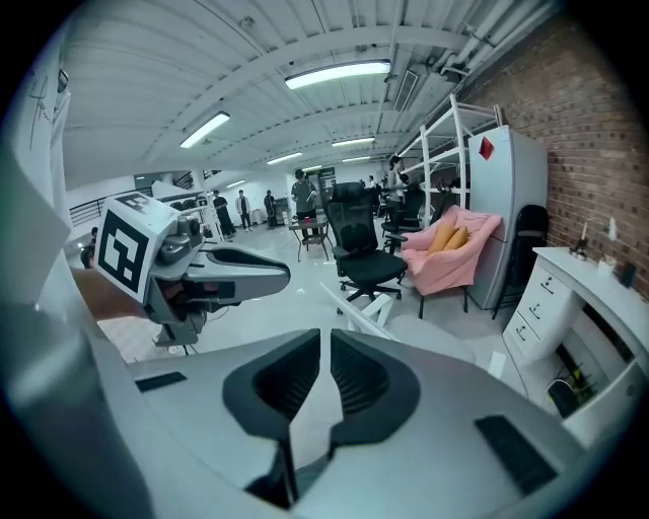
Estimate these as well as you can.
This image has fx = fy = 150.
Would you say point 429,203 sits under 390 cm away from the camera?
yes
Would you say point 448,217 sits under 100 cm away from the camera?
no
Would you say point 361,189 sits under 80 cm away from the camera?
no
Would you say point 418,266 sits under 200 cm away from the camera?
yes
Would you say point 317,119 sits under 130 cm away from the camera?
no
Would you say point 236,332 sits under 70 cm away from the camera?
no
